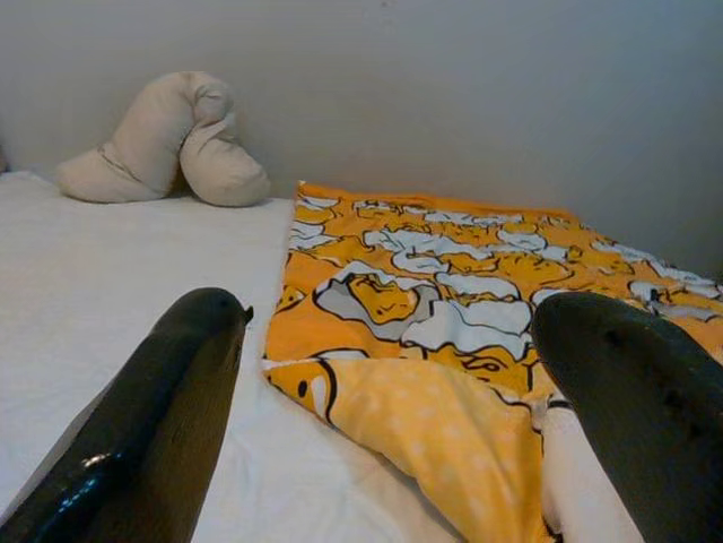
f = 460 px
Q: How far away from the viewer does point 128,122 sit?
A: Approximately 100.2 centimeters.
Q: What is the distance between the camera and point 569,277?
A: Approximately 74.2 centimeters.
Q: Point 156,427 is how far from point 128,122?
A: Approximately 111.5 centimeters.
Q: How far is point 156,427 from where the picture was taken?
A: Approximately 5.8 centimeters.
